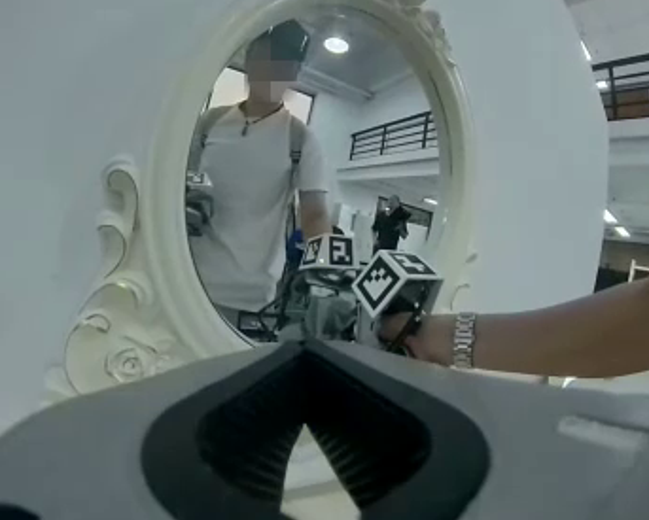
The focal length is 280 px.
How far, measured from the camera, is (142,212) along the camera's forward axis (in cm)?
27.0

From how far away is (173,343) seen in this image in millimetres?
323

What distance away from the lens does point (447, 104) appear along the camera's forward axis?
0.459 metres

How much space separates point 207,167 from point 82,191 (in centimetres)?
15.8

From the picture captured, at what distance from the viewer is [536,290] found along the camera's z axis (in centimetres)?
75.5

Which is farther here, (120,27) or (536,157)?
(536,157)

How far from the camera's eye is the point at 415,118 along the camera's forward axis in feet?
1.571

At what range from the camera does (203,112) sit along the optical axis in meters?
0.291

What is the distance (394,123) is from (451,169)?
138 millimetres

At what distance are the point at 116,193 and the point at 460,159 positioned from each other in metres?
0.545

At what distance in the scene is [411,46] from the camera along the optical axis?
410 millimetres

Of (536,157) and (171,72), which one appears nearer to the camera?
(171,72)

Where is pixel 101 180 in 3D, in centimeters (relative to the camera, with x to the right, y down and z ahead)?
(-26.1, -8.5, 26.7)

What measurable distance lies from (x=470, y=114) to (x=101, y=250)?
627mm

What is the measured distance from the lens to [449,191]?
0.510m

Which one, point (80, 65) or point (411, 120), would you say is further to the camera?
point (411, 120)

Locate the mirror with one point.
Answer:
[305,161]

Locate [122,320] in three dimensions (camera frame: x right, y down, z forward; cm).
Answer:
(-23.5, 8.0, 29.3)
